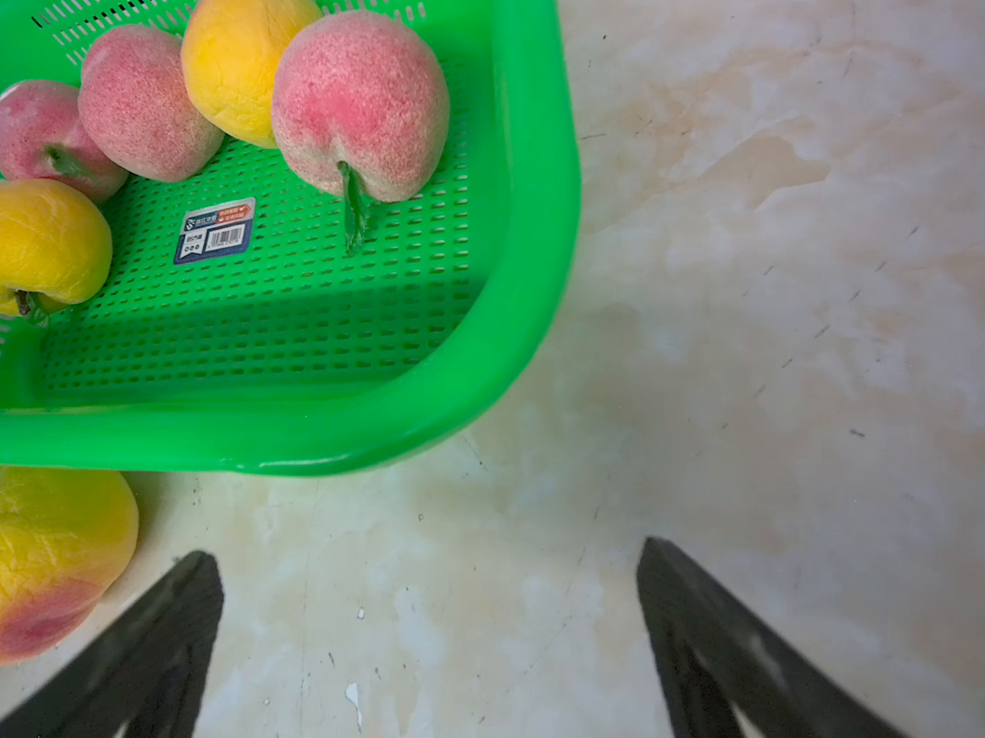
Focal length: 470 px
The side-to-side move that centers the gripper on the green basket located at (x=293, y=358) is 6.9 cm left.
Relative to my fingers, the end yellow peach located at (x=21, y=549) is on my left.
Before approaching the small label located at (x=215, y=228), the arm must first move 13.2 cm left and 0.3 cm up.
The forward distance from the fingertips along the tool axis to the small label located at (x=215, y=228) is 20.9 cm.
